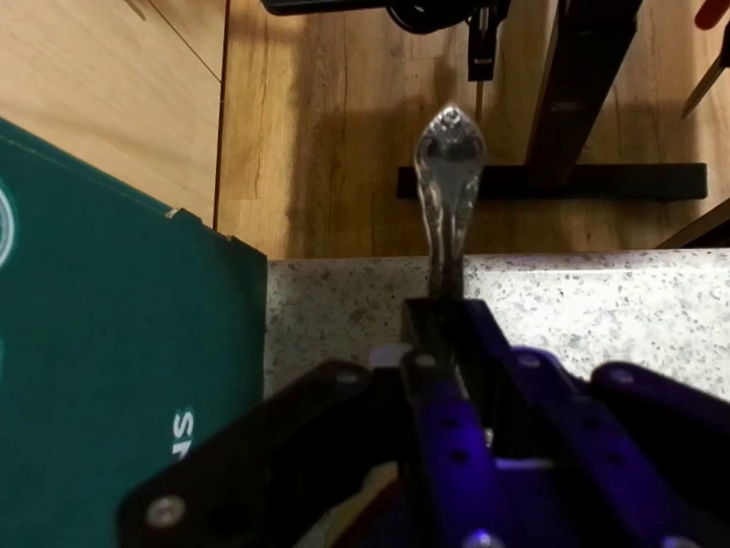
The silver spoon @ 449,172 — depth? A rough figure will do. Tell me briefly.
The distance between the lens and the silver spoon @ 449,172 is 17 cm.

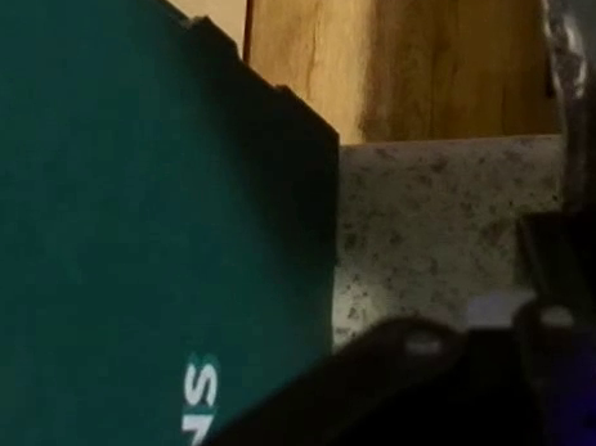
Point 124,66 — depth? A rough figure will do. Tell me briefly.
The distance between the lens and point 124,66 is 25 cm.

